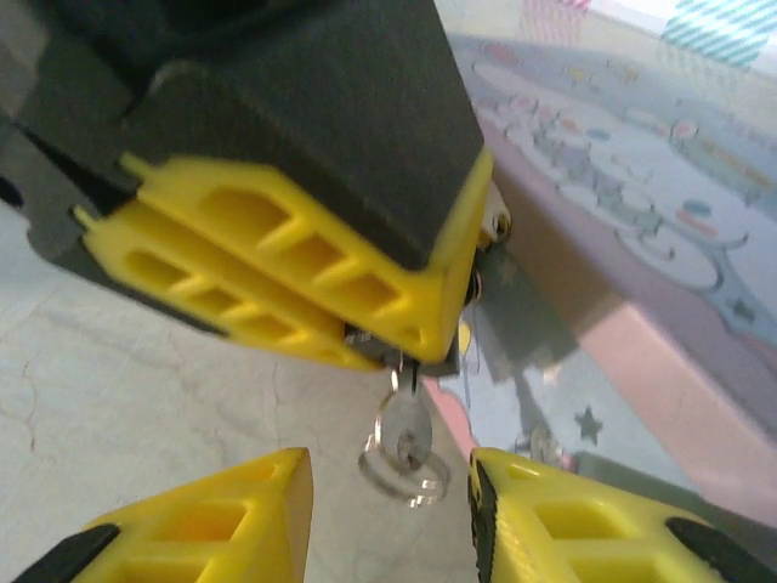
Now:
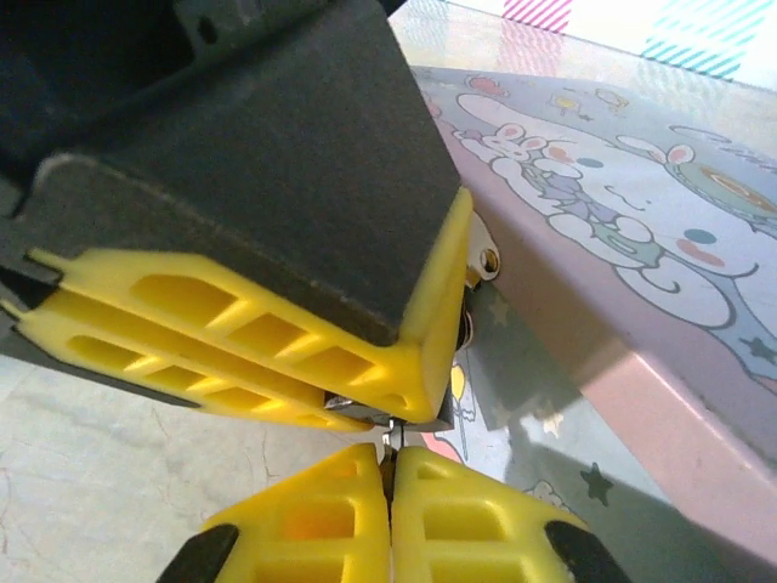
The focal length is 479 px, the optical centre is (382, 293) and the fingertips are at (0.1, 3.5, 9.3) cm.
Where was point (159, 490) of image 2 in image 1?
[175, 406]
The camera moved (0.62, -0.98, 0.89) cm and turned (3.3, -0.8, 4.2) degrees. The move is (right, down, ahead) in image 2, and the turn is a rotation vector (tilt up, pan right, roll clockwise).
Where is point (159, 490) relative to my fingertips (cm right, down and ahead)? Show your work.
In image 1: (175, 406)
Lens distortion: small
Without the rotation = (175, 406) rotated by (-3.3, 0.8, -4.2) degrees = (190, 450)
Parallax in y = 450 - 490 = -40 px
Pixels from centre = 450 - 293 = 157 px
Depth = (focal length * move down - pixels from centre * move ahead) / parallax = (479 * (-0.98) - 157 * 0.89) / (-40) = (-469.42 - 139.73) / (-40) = -609.15 / (-40) = 15.2 cm
Right of the camera = (x - centre x) * depth / focal length = (159 - 382) * 15.2 / 479 = -7.1 cm
Down from the camera = (y - centre y) * depth / focal length = (490 - 293) * 15.2 / 479 = 6.3 cm
Offset = (right, down, depth) - fingertips = (-7.1, 6.3, 15.2) - (0.1, 3.5, 9.3) = (-7.2, 2.8, 5.9) cm
Between the fingers? no
